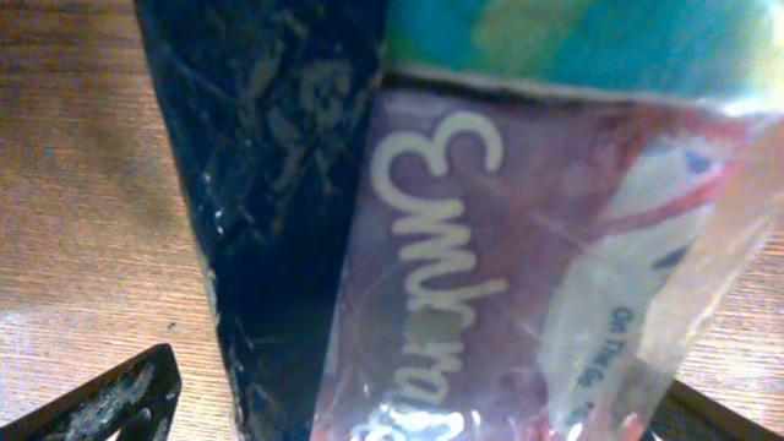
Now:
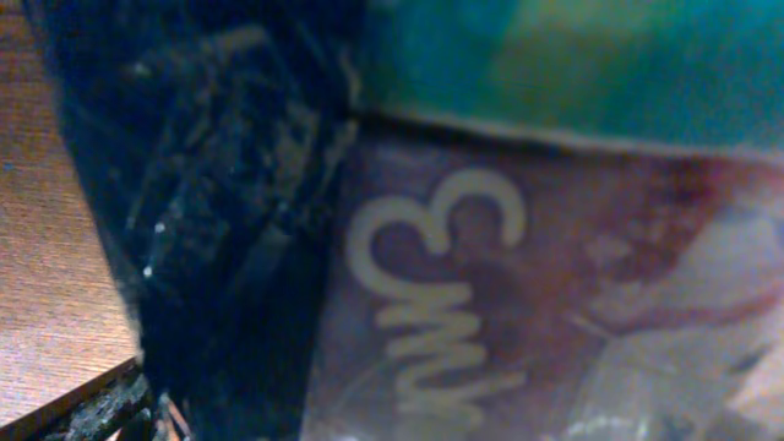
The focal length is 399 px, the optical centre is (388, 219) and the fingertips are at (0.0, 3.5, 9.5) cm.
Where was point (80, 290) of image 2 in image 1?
[107, 266]
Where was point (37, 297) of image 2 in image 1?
[67, 273]
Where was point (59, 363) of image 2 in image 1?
[85, 337]
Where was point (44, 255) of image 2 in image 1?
[77, 233]
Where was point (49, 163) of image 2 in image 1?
[85, 146]
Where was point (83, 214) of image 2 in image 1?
[114, 194]
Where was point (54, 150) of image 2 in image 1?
[90, 134]
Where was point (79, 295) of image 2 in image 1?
[106, 271]
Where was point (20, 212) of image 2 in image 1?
[56, 192]
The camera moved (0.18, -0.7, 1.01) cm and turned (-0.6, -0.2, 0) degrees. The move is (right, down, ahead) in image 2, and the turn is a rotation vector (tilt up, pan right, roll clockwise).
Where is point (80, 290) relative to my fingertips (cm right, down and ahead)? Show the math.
Same point in image 1: (107, 266)
Lens distortion: small
With the camera's turn undone = (107, 266) rotated by (0.6, 0.2, 0) degrees = (109, 262)
Shift in x = 109 − 80 = 29 px
Pixels from centre = 109 − 388 = -279 px
Depth = (focal length × move right − pixels from centre × move ahead) ÷ shift = (399 × 0.18 − (-279) × 1.01) ÷ 29 = (71.82 − (-281.79)) ÷ 29 = 353.61 ÷ 29 = 12.2 cm
Right of the camera ≈ -9.6 cm
Down from the camera ≈ 2.2 cm
From the fingertips = (right, down, depth) − fingertips = (-9.6, 2.2, 12.2) − (0.0, 3.5, 9.5) = (-9.6, -1.3, 2.7) cm
Is that point where the fingertips would close? no
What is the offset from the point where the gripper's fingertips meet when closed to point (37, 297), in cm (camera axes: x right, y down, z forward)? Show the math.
Same point in image 1: (67, 273)
Lens distortion: small
With the camera's turn undone = (67, 273) rotated by (0.6, 0.2, 0) degrees = (70, 269)
Shift in x = 70 − 37 = 33 px
Pixels from centre = 70 − 388 = -318 px
Depth = (focal length × move right − pixels from centre × move ahead) ÷ shift = (399 × 0.18 − (-318) × 1.01) ÷ 33 = (71.82 − (-321.18)) ÷ 33 = 393 ÷ 33 = 11.9 cm
Right of the camera ≈ -10.6 cm
Down from the camera ≈ 2.4 cm
From the fingertips = (right, down, depth) − fingertips = (-10.6, 2.4, 11.9) − (0.0, 3.5, 9.5) = (-10.6, -1.1, 2.4) cm
Is that point where the fingertips would close? no
